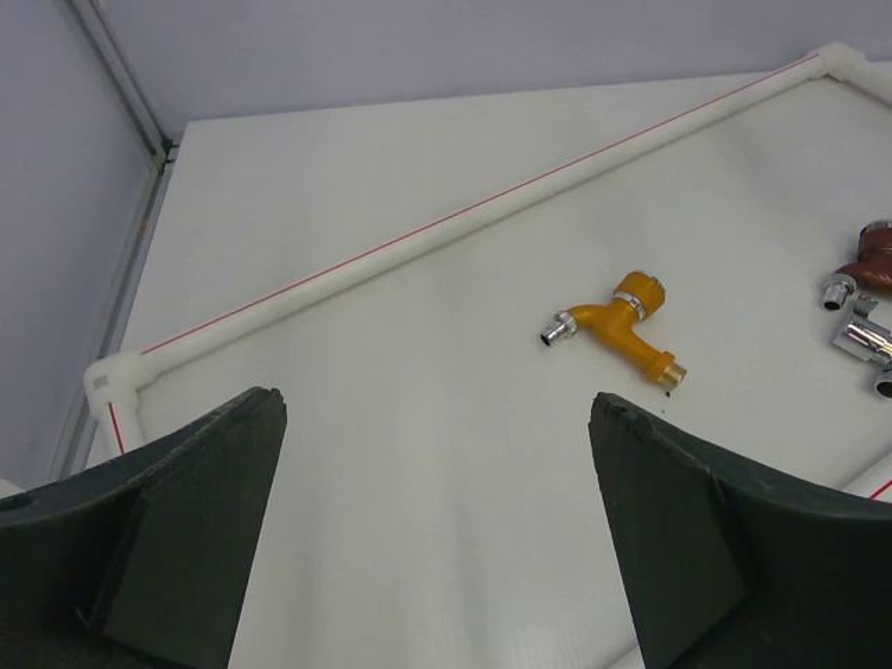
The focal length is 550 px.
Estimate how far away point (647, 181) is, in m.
0.58
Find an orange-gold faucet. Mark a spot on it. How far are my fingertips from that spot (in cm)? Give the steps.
Where the fingertips would meet: at (435, 404), depth ≈ 14.9 cm
Orange-gold faucet: at (639, 296), depth ≈ 45.2 cm
Ahead = object depth − fingertip depth = 45.2 − 14.9 = 30.3 cm
Right of the fingertips ≈ 16.2 cm
Down from the fingertips ≈ -5.3 cm
Total distance = √(ahead² + right² + down²) = √(30.3² + 16.2² + (-5.3)²) = 34.8 cm
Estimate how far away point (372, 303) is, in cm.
49.9
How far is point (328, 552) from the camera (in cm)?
37.5
